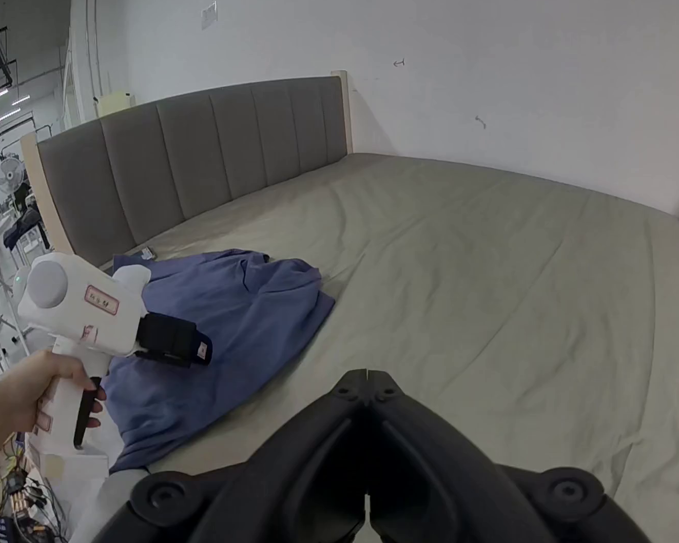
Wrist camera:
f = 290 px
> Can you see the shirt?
Yes
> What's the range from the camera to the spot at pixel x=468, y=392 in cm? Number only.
27.0
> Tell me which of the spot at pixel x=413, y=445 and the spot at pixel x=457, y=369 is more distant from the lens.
spot at pixel x=457, y=369
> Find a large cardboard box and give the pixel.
Large cardboard box not visible
